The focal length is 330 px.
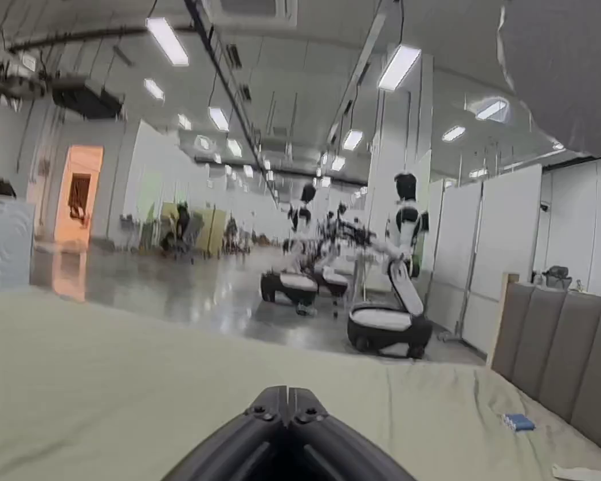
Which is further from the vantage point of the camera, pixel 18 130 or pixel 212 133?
pixel 212 133

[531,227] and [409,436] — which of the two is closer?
[409,436]

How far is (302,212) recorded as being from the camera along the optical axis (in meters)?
4.02

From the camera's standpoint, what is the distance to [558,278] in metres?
4.23

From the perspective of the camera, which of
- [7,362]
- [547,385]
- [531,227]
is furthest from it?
[531,227]

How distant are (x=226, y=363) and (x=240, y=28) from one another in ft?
24.13

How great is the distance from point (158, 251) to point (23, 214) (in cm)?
507.8

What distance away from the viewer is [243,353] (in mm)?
928

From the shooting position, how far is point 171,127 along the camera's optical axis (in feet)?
28.93

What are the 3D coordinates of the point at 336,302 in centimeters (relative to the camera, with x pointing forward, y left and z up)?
(475.3, -53.9, -91.7)

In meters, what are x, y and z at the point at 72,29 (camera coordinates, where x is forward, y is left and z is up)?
(5.221, 5.106, 4.943)

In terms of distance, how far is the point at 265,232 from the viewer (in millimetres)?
8390

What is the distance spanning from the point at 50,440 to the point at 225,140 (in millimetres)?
9069

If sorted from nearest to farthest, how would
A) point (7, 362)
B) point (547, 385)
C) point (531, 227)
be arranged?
point (7, 362) < point (547, 385) < point (531, 227)

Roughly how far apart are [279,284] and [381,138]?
13.176 ft

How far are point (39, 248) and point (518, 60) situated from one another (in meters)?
7.06

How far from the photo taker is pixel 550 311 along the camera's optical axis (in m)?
0.80

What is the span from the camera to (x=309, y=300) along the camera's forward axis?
4.00 meters

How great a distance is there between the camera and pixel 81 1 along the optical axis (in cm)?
442.3

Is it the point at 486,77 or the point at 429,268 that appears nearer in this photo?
the point at 429,268

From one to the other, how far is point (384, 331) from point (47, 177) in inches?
322.55

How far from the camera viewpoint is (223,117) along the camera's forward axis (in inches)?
308.23

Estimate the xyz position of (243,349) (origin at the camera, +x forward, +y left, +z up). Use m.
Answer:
(0.973, 0.178, -0.340)
